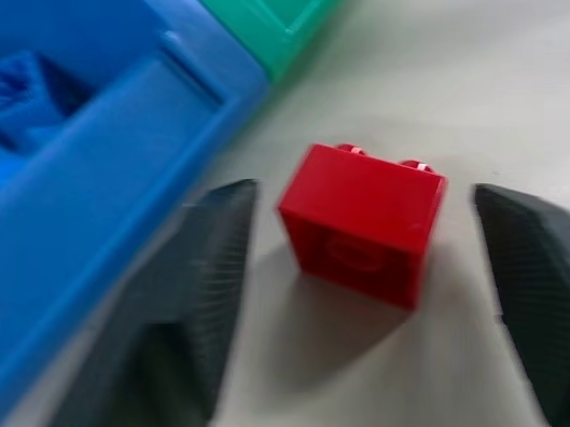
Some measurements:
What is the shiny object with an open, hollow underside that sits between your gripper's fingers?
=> A red toy building brick
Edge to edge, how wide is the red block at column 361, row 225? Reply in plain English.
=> The physical width of the red block at column 361, row 225 comes out to 3.4 cm.
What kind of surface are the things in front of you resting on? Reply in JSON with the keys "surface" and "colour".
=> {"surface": "smooth flat surface", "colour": "off-white"}
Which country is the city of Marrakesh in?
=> Marrakesh is in Morocco.
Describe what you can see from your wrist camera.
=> A red toy brick lies on its side on a pale surface between two dark gripper fingers, with a blue container holding blue pieces on the left and something green at the top.
